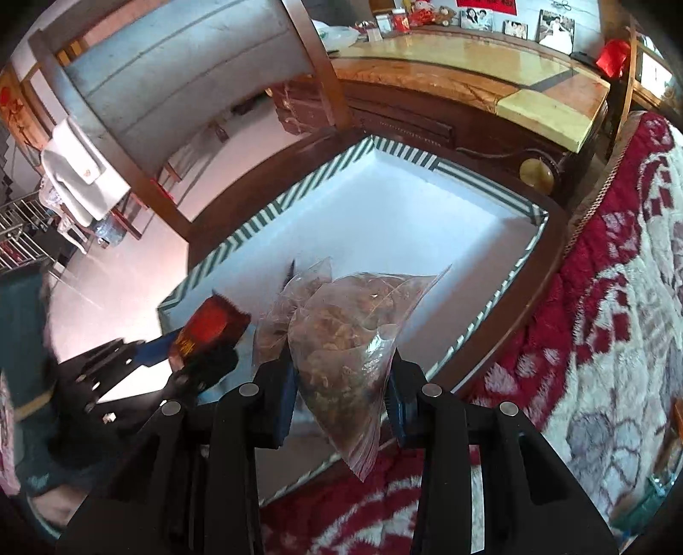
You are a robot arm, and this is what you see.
What's the distance to point (264, 462) from the camera position?
a: 23 cm b: 16 cm
Answer:
b
So which is further, point (128, 398) or point (252, 144)?
a: point (128, 398) b: point (252, 144)
Answer:
b
Which object lies further away from the lens, point (232, 96) or point (256, 438)?
a: point (232, 96) b: point (256, 438)
Answer:
a
So is point (306, 231) further from the camera than 10 cm, would you say?
a: No b: Yes
Answer:
b
At what distance from the camera does point (297, 83) appear?
a: 53 cm b: 87 cm
Answer:
b
